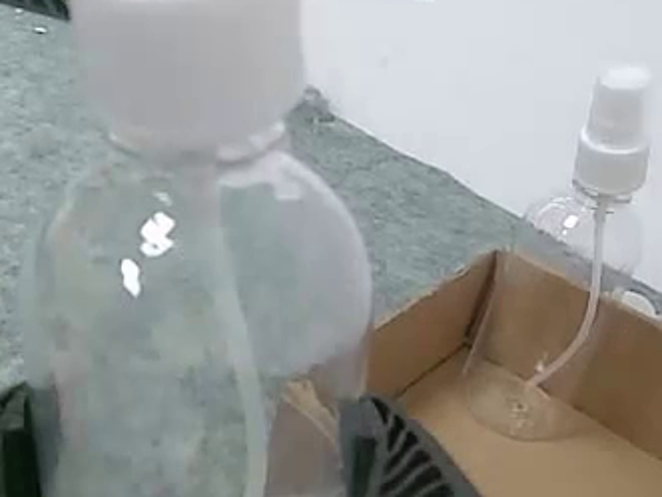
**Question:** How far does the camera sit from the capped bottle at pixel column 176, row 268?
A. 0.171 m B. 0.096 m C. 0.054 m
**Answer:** B.

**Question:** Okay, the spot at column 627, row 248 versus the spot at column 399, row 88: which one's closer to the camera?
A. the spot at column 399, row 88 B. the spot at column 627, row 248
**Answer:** B.

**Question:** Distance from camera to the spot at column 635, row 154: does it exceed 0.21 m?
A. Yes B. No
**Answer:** A.

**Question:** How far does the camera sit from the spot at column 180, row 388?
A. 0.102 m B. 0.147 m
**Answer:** A.

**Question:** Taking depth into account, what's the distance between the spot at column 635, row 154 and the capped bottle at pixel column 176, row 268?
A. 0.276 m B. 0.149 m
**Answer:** A.

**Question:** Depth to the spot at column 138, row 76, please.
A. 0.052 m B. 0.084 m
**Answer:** B.

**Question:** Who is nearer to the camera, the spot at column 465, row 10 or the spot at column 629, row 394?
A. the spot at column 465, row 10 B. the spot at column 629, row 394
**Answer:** B.

